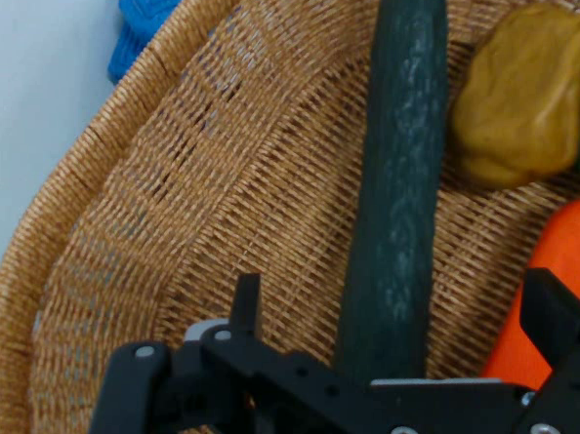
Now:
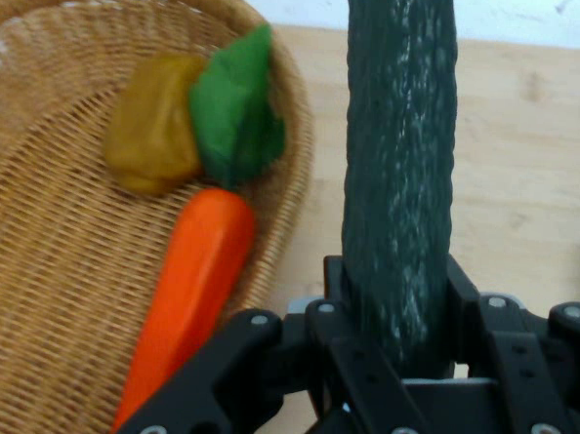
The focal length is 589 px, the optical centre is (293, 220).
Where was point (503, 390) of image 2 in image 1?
on the gripper
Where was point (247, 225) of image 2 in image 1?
out of view
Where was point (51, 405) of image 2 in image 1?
hidden
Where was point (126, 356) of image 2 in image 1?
hidden
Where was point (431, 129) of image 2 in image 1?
out of view
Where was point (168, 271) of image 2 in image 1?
hidden
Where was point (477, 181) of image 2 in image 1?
out of view
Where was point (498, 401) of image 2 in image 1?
on the gripper
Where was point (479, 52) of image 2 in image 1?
out of view
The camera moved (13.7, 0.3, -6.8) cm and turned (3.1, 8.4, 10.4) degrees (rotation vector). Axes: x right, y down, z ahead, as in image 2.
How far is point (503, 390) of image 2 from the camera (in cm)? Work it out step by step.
Same point in image 1: it moves with the camera, so can't triangulate
Depth ≈ 10.6 cm
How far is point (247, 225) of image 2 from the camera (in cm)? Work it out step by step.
Same point in image 1: out of view, so can't triangulate
Depth ≈ 34.0 cm
